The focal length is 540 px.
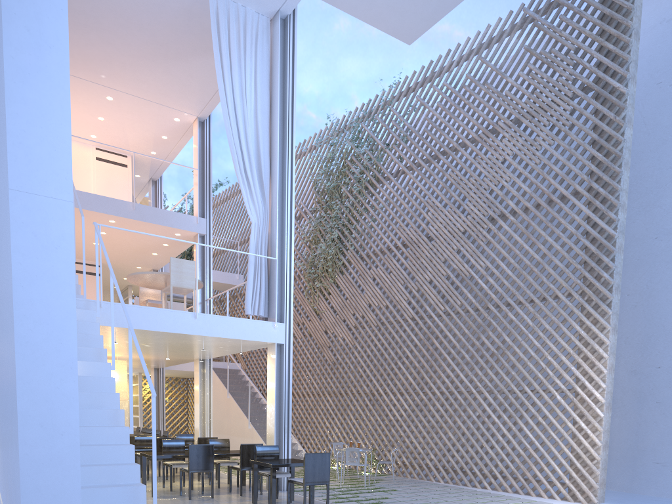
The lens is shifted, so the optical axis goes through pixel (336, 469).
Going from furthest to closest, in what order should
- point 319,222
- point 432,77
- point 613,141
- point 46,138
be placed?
point 319,222 > point 432,77 > point 613,141 > point 46,138

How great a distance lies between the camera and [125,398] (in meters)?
5.74

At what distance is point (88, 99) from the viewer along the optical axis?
17.7 ft

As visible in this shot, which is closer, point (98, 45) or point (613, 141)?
point (613, 141)

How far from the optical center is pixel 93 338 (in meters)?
3.35

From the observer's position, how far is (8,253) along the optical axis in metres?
1.93

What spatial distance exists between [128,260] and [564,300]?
17.7 ft

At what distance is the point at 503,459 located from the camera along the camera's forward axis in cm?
493

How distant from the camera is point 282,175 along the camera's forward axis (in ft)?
14.3

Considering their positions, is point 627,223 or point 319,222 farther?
point 319,222

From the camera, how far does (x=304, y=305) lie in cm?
705

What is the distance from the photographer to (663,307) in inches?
186

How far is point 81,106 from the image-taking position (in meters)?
5.53

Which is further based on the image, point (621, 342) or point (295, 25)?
point (621, 342)

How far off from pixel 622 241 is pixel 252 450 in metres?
3.30

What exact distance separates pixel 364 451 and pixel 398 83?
4011 mm

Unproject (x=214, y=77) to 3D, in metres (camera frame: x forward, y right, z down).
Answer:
(4.99, -1.13, -3.62)

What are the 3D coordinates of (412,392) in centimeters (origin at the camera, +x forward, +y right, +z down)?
(566, 80, -80)

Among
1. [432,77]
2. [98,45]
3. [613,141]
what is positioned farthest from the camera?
[432,77]

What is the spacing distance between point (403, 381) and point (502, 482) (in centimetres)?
157

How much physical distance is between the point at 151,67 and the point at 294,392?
3709 mm

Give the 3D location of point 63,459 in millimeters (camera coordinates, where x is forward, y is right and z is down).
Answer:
(1930, -974, -34)

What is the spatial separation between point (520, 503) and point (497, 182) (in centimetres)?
285
